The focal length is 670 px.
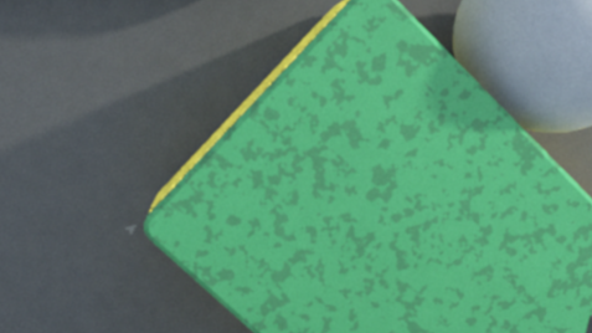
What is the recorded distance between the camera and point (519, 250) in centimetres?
13.1

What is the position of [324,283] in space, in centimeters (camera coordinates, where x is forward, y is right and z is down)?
(12.6, 0.5, 2.2)

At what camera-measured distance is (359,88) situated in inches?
4.84

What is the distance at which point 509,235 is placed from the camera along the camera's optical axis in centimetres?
13.0

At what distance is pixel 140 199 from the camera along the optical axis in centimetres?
15.1

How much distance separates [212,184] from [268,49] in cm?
4.3

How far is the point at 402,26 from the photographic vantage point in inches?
4.84

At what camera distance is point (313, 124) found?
0.123 meters

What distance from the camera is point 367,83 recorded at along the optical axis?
123 millimetres

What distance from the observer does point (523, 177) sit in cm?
12.9

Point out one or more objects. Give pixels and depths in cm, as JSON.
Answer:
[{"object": "ball", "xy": [561, 31], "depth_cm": 12.0}, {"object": "sponge", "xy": [397, 219], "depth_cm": 12.7}]

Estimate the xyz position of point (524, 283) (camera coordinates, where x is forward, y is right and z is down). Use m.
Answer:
(0.132, 0.044, 0.023)
